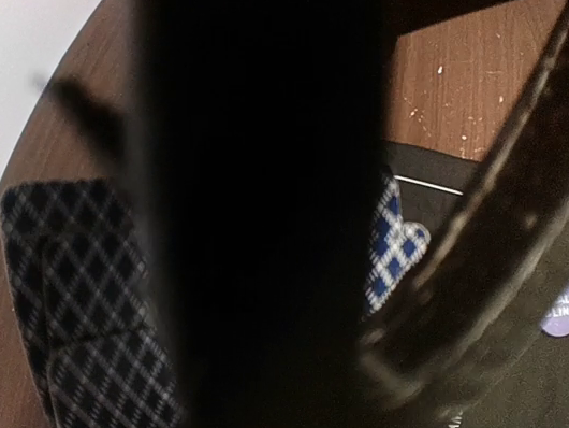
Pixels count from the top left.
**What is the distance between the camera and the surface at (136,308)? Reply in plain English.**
The distance from the camera to the surface at (136,308) comes out to 50 mm.

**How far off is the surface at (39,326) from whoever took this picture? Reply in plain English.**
By my estimate, the surface at (39,326) is 41 mm from the camera.

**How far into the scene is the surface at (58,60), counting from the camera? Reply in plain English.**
By my estimate, the surface at (58,60) is 444 mm from the camera.

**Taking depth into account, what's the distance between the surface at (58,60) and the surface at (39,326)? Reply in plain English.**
The Euclidean distance from the surface at (58,60) to the surface at (39,326) measures 567 mm.

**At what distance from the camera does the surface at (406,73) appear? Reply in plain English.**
The distance from the camera to the surface at (406,73) comes out to 314 mm.

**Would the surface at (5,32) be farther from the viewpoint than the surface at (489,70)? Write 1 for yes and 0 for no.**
1

